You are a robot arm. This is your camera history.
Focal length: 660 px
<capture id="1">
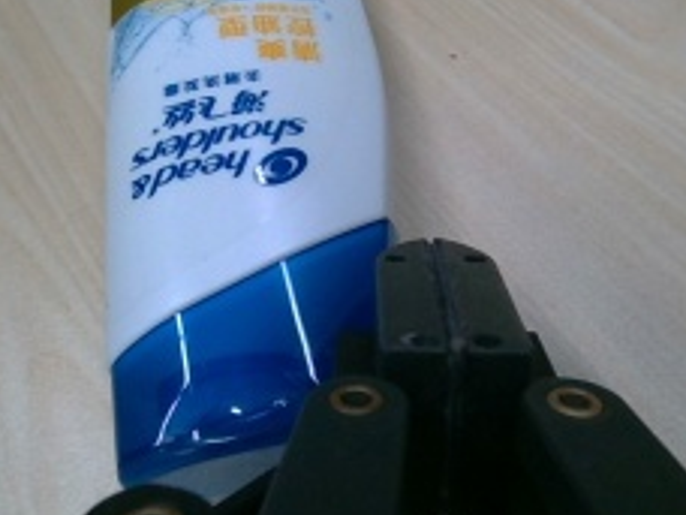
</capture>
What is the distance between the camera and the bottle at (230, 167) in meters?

about 0.124 metres

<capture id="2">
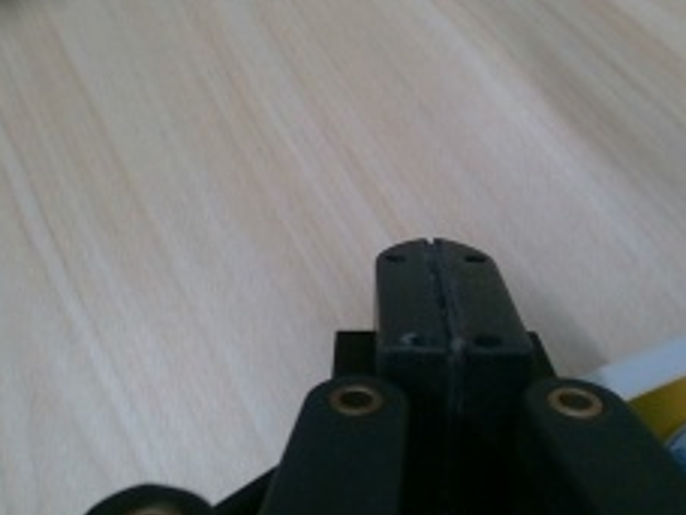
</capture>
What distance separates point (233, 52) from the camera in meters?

about 0.162 metres

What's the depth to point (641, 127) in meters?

about 0.131 metres

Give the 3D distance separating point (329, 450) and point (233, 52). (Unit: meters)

about 0.123 metres

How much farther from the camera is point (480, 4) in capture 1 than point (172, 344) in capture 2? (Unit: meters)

0.041 metres

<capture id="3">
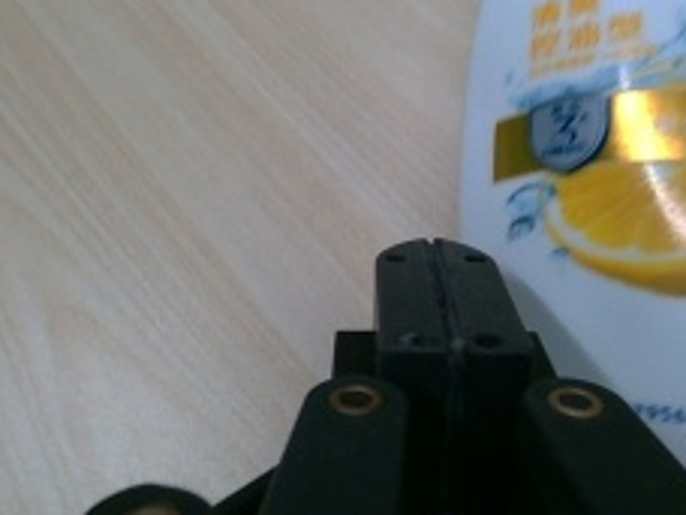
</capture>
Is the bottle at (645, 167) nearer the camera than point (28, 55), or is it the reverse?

the bottle at (645, 167)

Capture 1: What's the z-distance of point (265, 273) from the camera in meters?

about 0.115 metres

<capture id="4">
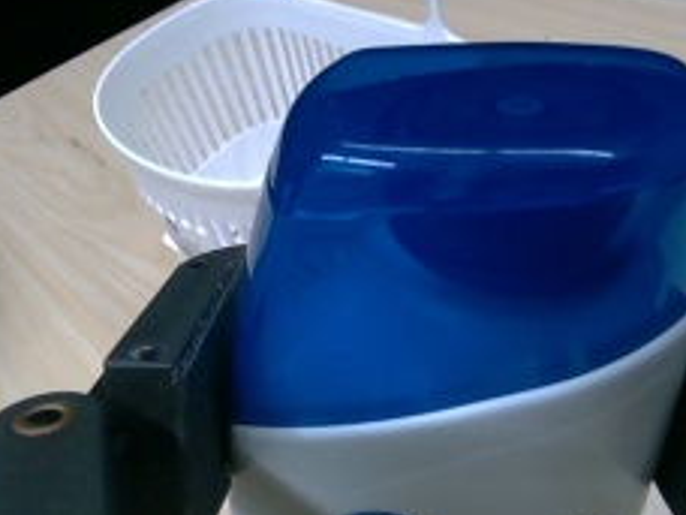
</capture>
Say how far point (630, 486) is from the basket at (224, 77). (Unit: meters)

about 0.281 metres

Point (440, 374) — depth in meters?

about 0.066 metres

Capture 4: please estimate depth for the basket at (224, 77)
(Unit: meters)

about 0.318 metres

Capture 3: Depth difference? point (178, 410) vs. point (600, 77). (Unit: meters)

about 0.029 metres

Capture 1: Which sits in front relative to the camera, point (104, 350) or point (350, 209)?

point (350, 209)

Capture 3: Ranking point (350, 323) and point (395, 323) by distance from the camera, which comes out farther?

point (350, 323)

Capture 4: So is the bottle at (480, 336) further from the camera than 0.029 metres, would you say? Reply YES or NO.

YES

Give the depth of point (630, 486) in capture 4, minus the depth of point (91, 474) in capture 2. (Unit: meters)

-0.050 metres

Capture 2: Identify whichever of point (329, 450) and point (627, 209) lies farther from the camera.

point (627, 209)

